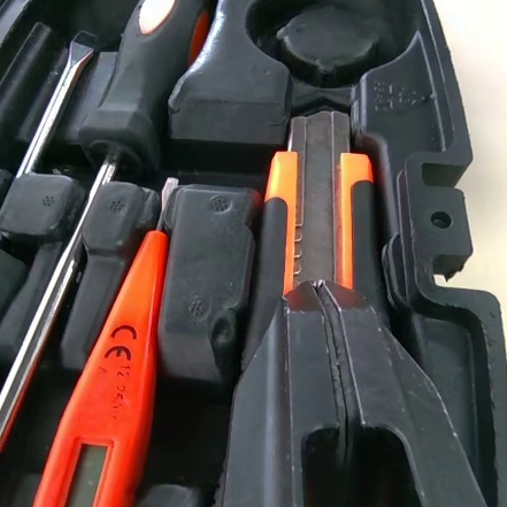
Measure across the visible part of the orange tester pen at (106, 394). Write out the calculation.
True size ≈ 1.5 cm
Endpoints: (76, 384), (153, 410)
Size in the image = sqrt((153 - 76)^2 + (410 - 384)^2) = 81 px
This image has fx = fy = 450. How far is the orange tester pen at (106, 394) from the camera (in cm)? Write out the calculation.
Distance = focal length * true size / size in the image = 450 * 1.5 / 81 = 8.3 cm
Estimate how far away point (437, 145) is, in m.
0.112
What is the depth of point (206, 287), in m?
0.097
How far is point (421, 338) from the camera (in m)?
0.088
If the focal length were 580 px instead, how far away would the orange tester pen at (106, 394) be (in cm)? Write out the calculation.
Distance = focal length * true size / size in the image = 580 * 1.5 / 81 = 10.7 cm
